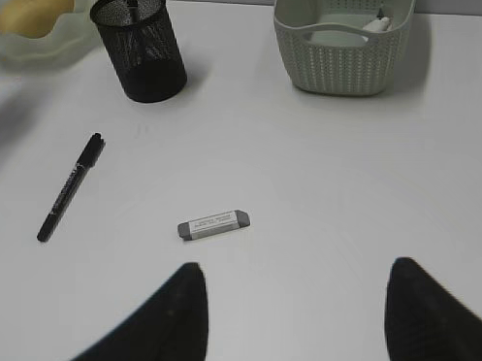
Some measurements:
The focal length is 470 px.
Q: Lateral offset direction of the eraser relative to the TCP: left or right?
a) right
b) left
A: b) left
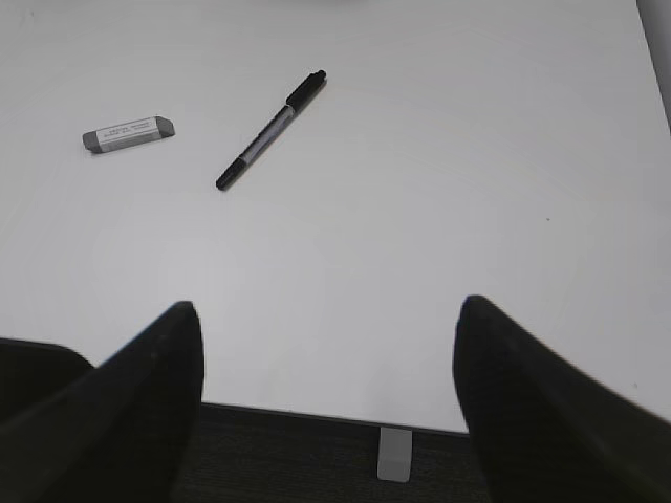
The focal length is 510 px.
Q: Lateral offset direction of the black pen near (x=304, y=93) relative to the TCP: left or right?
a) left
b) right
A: a) left
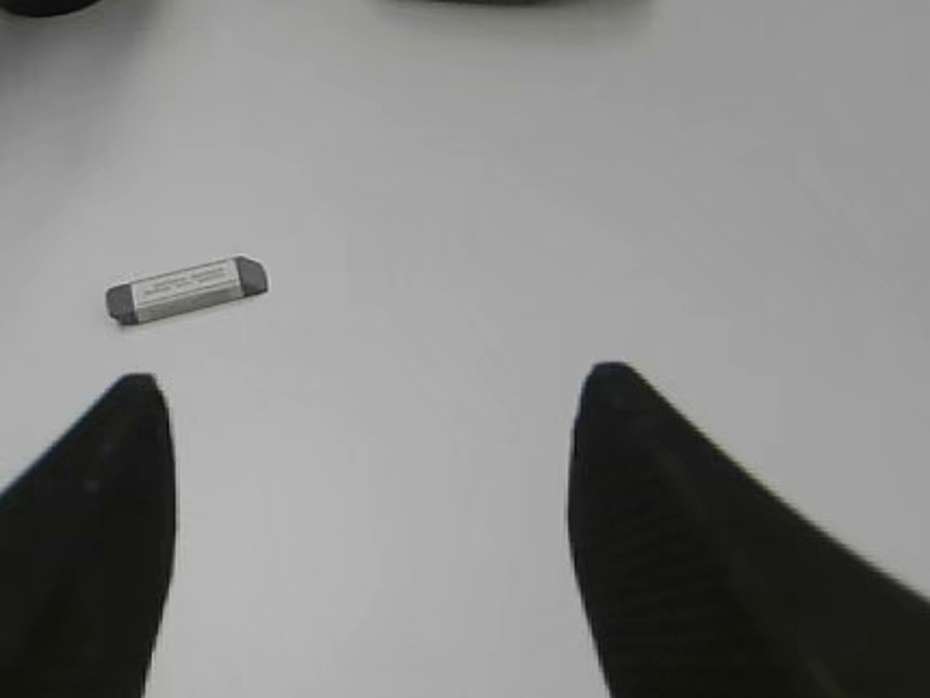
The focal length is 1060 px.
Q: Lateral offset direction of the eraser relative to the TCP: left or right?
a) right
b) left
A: b) left
